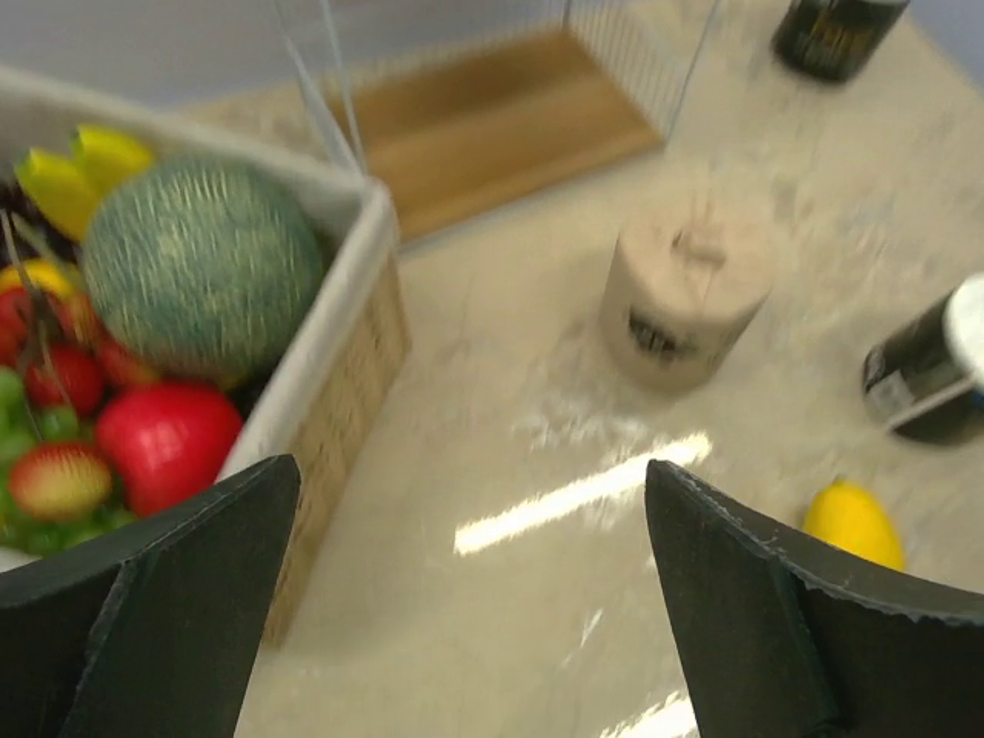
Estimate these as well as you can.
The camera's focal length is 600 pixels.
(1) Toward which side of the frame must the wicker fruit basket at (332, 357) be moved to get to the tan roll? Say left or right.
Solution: right
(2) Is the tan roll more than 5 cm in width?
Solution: Yep
